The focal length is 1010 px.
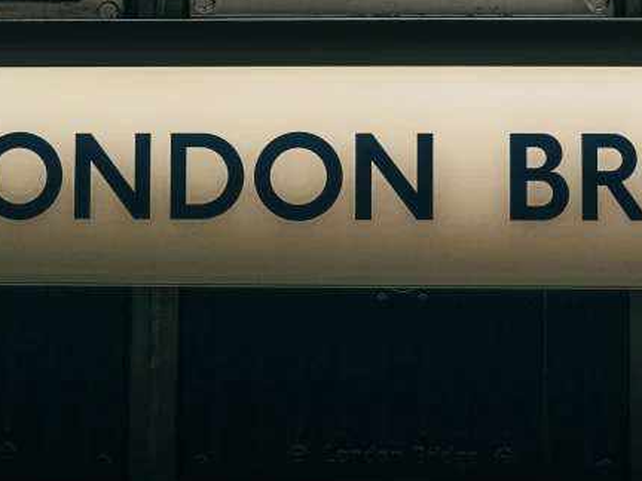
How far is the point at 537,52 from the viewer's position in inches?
92.9

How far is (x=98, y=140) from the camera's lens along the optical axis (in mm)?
2472

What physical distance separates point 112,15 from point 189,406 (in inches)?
39.4

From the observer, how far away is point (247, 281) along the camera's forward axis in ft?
8.02

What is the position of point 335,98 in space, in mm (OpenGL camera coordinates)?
(34, 340, -2423)

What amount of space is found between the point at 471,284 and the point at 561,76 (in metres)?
0.54

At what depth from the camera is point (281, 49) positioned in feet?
7.97

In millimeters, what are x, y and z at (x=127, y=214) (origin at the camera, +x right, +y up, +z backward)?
(-462, 63, -2470)

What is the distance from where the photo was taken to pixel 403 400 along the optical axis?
2.51 m

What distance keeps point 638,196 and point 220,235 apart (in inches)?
39.3

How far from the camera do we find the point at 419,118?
2.40 m

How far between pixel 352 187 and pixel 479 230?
32cm

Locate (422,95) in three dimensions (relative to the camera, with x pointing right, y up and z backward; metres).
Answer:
(0.24, 0.35, -2.40)

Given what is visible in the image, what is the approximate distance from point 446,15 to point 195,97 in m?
0.65

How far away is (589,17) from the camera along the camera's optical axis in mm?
2406

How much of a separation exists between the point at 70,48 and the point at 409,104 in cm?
83

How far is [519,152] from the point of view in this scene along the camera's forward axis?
2.37 meters

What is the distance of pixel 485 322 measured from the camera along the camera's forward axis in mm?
2488
